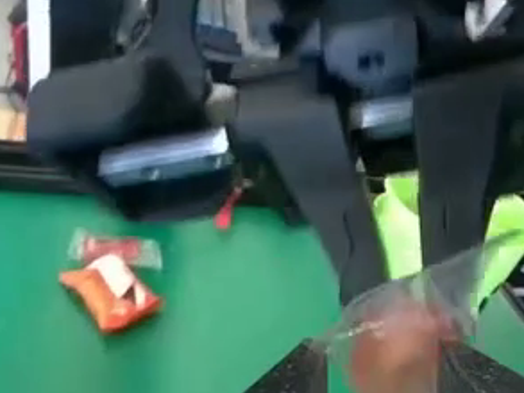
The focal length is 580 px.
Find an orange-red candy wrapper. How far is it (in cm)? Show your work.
Pixel: (118, 299)
Edge pixels: (88, 310), (131, 274)
Size in the image = sqrt((131 - 88)^2 + (310 - 274)^2) = 56 px
Actual size ≈ 4.3 cm
Distance = focal length * actual size / size in the image = 580 * 4.3 / 56 = 44.5 cm
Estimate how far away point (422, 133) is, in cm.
13.4
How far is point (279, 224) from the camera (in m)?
0.63
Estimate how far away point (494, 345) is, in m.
0.55
